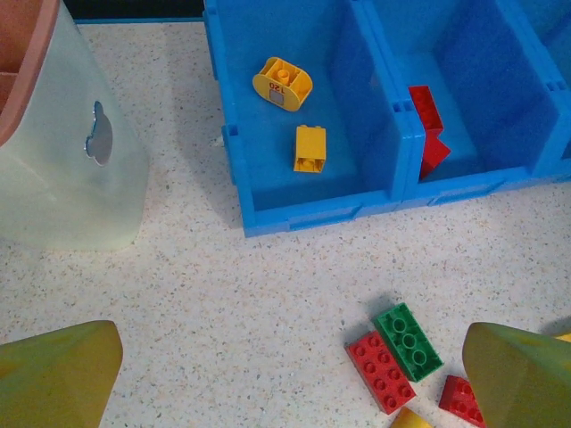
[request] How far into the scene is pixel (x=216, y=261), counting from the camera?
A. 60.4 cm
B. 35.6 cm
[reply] B
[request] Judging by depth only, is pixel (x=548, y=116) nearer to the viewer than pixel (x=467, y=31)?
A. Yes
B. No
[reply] A
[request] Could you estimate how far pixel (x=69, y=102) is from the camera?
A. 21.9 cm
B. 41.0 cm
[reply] A
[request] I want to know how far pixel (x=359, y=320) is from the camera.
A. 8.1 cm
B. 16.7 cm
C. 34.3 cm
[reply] C
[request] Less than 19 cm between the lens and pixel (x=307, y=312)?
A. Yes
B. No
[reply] B
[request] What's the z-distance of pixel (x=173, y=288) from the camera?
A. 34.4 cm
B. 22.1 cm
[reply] A
